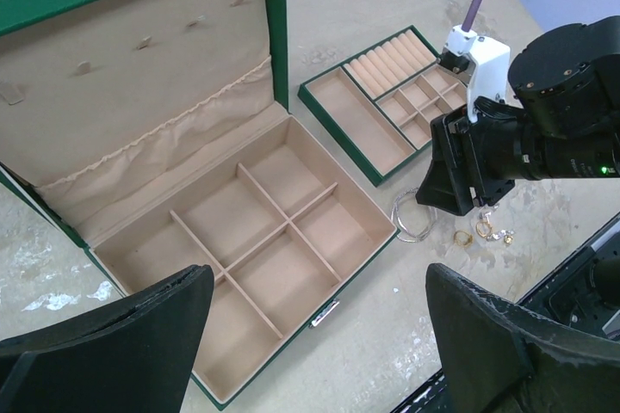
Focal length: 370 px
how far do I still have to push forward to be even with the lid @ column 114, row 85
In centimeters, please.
Around 14.5 cm
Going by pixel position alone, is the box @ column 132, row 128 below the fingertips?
No
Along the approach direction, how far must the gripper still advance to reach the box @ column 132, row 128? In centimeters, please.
Around 15.1 cm
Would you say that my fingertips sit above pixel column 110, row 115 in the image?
No
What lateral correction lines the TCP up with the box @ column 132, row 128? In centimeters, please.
14.7 cm left
